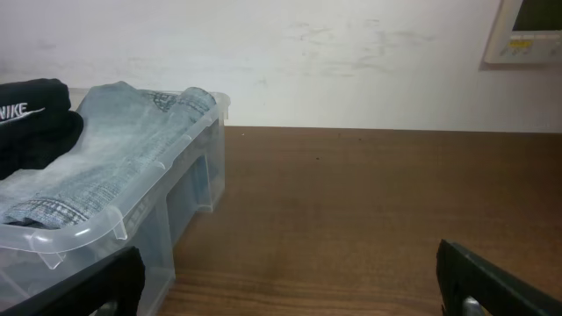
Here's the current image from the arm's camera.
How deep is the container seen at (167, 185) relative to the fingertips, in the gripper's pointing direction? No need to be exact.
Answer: 14 centimeters
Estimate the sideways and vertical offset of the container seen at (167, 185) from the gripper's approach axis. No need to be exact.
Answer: 9 centimeters to the left / 5 centimeters down
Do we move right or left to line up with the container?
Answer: left
